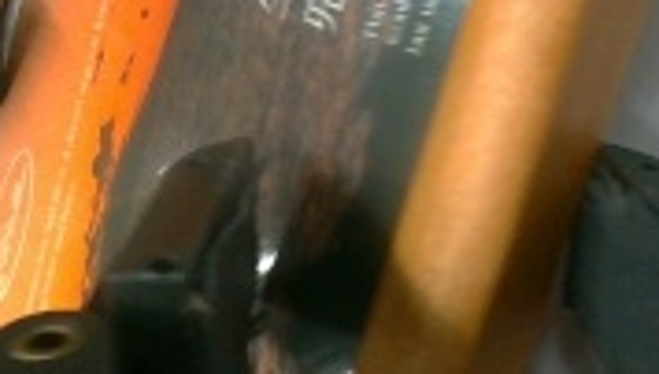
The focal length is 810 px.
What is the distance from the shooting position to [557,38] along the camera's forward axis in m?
0.080

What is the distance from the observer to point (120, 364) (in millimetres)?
73

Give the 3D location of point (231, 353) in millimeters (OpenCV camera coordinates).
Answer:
(-10, 17, 84)

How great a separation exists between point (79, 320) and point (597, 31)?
0.192 ft

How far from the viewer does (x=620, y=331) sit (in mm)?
84

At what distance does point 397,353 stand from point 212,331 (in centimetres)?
2.1

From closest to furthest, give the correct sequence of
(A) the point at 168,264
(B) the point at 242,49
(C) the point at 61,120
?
(A) the point at 168,264 → (B) the point at 242,49 → (C) the point at 61,120

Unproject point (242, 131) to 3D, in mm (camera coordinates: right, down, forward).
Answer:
(-12, -8, 110)

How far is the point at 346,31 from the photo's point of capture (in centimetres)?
9.7

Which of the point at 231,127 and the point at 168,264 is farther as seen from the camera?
the point at 231,127

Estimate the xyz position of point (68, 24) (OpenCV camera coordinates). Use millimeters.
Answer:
(-49, -31, 151)

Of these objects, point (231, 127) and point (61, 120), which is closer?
point (231, 127)

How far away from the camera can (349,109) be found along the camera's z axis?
0.095m

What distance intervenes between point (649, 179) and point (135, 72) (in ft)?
0.286

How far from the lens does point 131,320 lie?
7.3 cm

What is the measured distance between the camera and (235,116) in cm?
11.2

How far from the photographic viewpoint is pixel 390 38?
0.092m

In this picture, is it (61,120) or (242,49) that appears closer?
(242,49)

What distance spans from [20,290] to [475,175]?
0.359 ft

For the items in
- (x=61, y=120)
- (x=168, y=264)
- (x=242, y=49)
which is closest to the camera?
(x=168, y=264)

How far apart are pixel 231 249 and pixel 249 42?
0.123ft

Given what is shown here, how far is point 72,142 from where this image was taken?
0.498ft
